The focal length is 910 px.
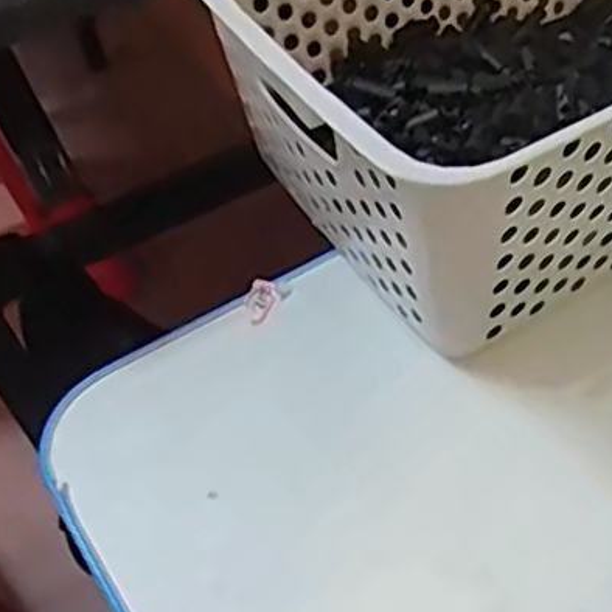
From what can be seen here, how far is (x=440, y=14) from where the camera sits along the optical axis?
489mm

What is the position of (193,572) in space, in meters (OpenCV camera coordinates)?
(-0.038, 0.095, 0.327)

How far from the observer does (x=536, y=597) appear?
30.2 cm

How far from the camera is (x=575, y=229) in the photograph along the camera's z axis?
34.0 centimetres

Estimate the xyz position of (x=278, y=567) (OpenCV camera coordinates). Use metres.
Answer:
(-0.009, 0.095, 0.327)

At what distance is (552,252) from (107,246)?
1.257 ft

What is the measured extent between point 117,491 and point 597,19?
381mm

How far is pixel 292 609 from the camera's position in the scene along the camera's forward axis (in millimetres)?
315

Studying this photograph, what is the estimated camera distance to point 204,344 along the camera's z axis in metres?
0.397

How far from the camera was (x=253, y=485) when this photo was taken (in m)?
0.351

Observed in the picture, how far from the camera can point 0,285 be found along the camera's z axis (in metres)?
0.632

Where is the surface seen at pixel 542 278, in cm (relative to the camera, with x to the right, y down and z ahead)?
(9.5, -1.1, 35.4)

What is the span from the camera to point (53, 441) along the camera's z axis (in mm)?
366

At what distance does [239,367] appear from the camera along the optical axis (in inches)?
15.18
